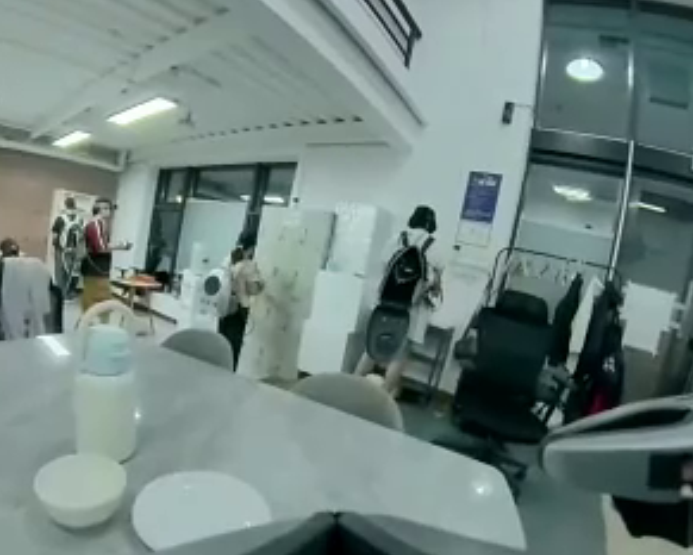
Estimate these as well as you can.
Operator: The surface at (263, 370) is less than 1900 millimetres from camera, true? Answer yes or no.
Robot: no
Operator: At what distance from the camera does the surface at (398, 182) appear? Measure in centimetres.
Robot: 341.2 centimetres or so.
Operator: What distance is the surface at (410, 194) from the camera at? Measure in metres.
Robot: I'd estimate 3.341 metres.
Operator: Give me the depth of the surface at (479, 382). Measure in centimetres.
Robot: The depth is 207.7 centimetres.
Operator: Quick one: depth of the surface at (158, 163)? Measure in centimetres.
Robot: It's roughly 500.4 centimetres from the lens.
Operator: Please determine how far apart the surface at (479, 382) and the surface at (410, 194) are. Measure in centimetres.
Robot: About 190.3 centimetres, straight-line.
